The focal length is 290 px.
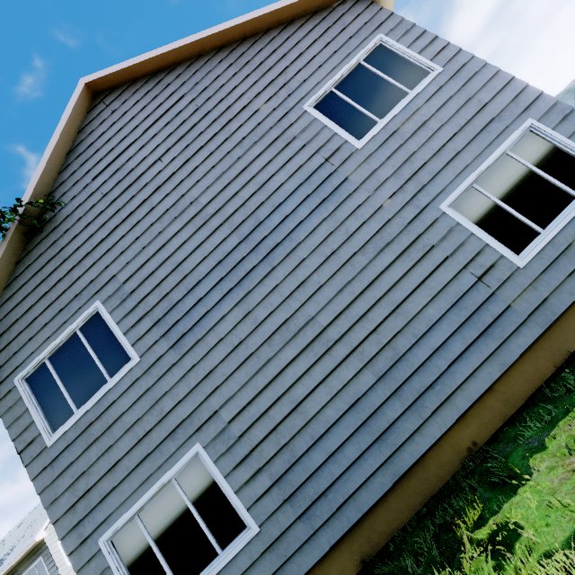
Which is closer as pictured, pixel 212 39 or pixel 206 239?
pixel 206 239

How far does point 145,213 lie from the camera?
5.30 meters

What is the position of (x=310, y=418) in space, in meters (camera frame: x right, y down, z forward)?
(0.32, 1.82, 4.01)

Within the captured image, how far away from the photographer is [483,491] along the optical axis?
308cm

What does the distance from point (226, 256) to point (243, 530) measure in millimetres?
3936

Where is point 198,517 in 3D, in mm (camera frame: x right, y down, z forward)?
(-1247, 3216, 4012)

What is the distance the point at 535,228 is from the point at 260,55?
18.8ft

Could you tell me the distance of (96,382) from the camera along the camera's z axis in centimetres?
477

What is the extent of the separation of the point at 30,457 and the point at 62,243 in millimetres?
3667

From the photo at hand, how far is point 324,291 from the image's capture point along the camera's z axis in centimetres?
438

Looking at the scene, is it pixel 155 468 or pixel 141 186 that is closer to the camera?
pixel 155 468

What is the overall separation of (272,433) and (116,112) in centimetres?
691

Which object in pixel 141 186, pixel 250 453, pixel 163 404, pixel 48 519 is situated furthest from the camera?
pixel 48 519

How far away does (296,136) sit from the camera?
16.8 feet

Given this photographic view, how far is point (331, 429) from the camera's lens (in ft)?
12.9

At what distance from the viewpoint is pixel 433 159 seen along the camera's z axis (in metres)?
4.55

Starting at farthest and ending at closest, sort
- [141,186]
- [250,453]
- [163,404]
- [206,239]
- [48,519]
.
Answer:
[48,519] → [141,186] → [206,239] → [163,404] → [250,453]

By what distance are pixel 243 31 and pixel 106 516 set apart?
8762mm

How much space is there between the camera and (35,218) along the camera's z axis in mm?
5711

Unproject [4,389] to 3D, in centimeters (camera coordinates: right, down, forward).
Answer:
(-492, 177, 499)

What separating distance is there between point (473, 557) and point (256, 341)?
3223mm

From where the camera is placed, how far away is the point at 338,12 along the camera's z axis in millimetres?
5555
